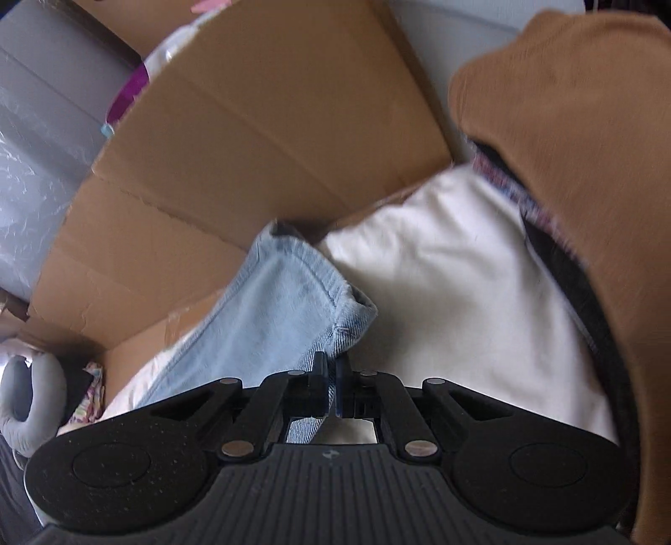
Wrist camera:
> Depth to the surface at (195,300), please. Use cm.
40.2 cm
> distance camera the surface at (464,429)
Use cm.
6.1 cm
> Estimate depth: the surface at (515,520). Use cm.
3.4 cm
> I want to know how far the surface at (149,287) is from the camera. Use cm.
37.3 cm
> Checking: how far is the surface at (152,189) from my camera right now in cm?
21.9 cm
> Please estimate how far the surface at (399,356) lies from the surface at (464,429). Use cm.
13.7 cm
